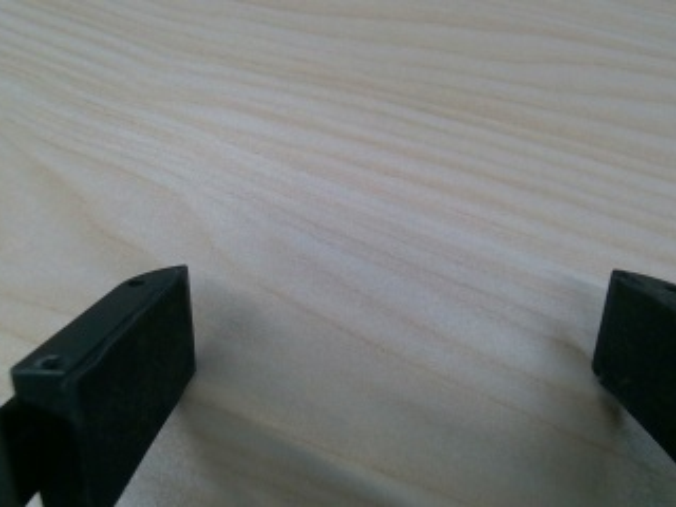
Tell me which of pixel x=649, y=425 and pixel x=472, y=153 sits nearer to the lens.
Pixel x=649, y=425 is closer to the camera.

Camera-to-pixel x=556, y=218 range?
11.5 cm from the camera.

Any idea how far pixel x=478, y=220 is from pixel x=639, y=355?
Around 5.0 cm.

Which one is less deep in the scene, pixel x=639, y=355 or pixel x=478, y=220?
It's pixel x=639, y=355.

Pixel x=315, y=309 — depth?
About 10.5 cm.

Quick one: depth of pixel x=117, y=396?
I'd say 6.1 cm.

